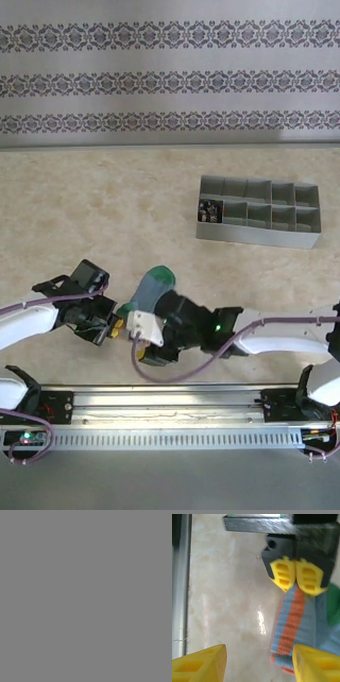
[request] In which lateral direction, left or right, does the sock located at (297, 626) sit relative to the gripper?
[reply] Right
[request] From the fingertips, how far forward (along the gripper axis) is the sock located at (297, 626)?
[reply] Approximately 27 millimeters
